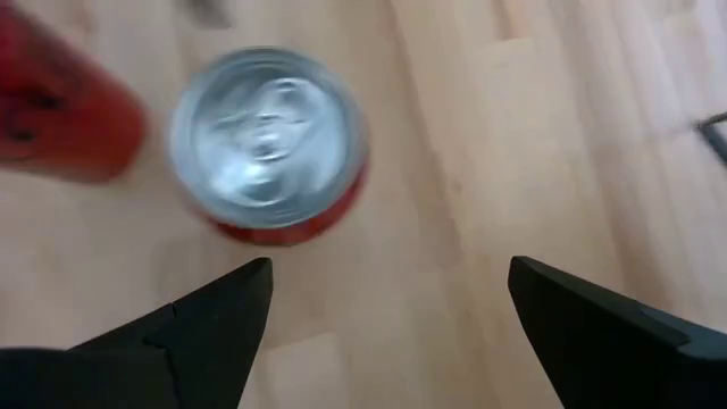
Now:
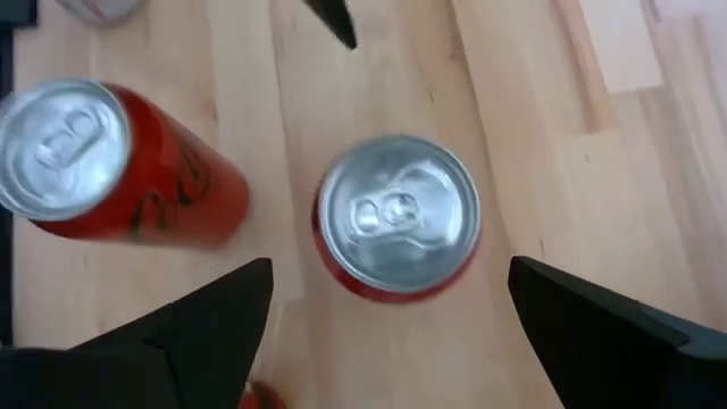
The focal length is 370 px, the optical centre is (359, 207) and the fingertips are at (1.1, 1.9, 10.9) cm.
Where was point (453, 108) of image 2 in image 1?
[369, 17]
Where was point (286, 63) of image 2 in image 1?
out of view
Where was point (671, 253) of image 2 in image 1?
[581, 174]
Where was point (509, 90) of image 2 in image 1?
out of view
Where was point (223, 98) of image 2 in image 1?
[100, 5]
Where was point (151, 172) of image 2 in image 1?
out of view
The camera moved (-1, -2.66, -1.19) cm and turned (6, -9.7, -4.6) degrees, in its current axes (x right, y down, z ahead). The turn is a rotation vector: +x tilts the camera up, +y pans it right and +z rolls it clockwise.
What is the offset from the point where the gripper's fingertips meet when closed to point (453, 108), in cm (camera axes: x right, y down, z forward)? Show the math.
Same point in image 1: (369, 17)
Lens distortion: small
Without the rotation = (369, 17) rotated by (-6, 9.7, 4.6) degrees = (444, 64)
Shift in y = 64 − 108 = -44 px
Pixels from centre = 64 − 207 = -143 px
Depth = (focal length × move down − pixels from centre × move ahead) / shift = (370 × (-2.66) − (-143) × (-1.19)) / (-44) = (-984.2 − 170.17) / (-44) = -1154.37 / (-44) = 26.2 cm
Right of the camera = (x − centre x) × depth / focal length = (453 − 359) × 26.2 / 370 = 6.7 cm
Down from the camera = (y − centre y) × depth / focal length = (108 − 207) × 26.2 / 370 = -7.0 cm
Offset = (right, down, depth) − fingertips = (6.7, -7.0, 26.2) − (1.1, 1.9, 10.9) = (5.6, -8.9, 15.3) cm
Between the fingers? no
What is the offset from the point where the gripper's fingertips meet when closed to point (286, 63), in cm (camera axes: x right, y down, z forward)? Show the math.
Same point in image 1: out of view, so can't triangulate
Depth ≈ 26.9 cm
Right of the camera ≈ -5.4 cm
Down from the camera ≈ -10.6 cm
Offset = (right, down, depth) − fingertips = (-5.4, -10.6, 26.9) − (1.1, 1.9, 10.9) = (-6.5, -12.5, 16.0) cm
Between the fingers? no
